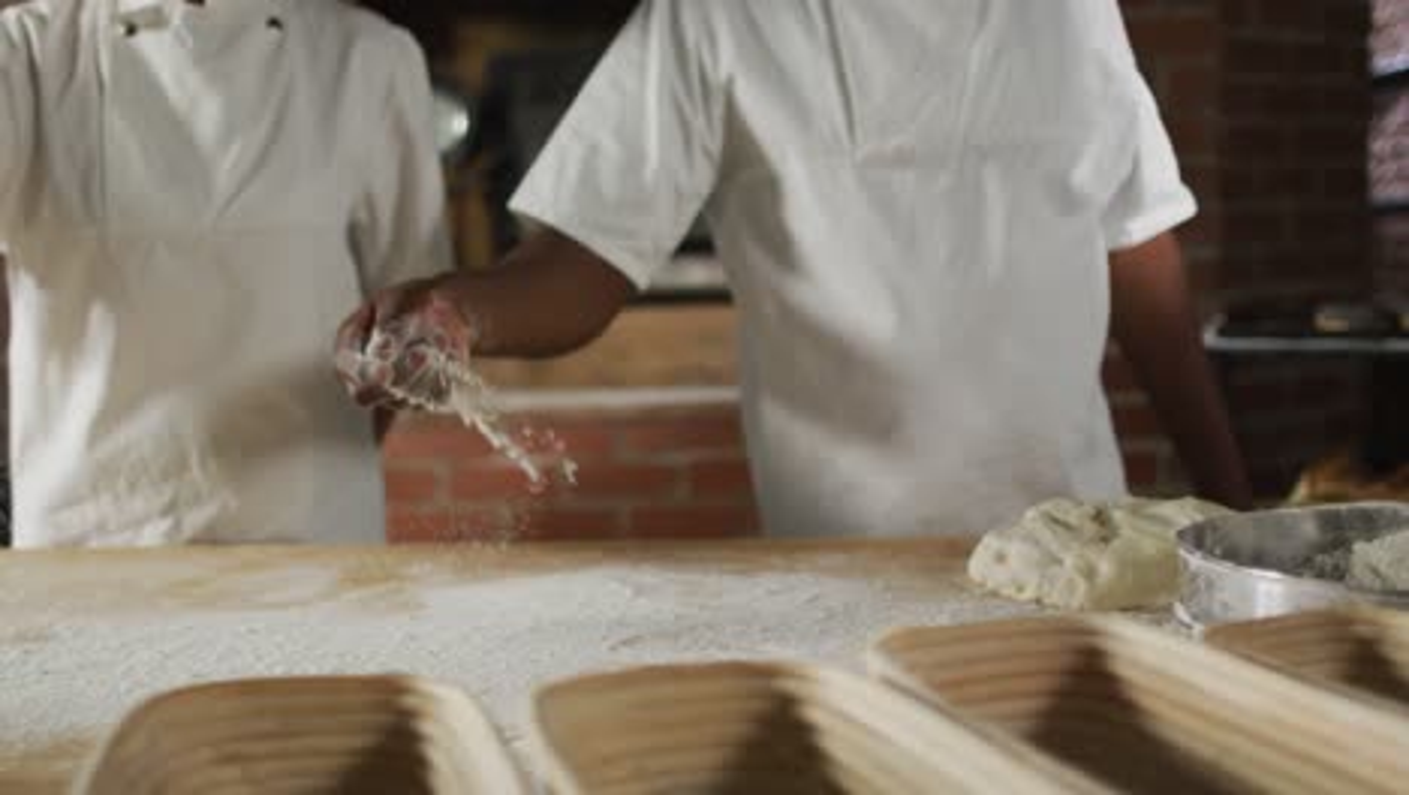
The overall length of the dough on table at (1091,555) works out to 0.3 m.
Along the camera's viewing axis, the dough on table at (1091,555) is 2.4 m out.
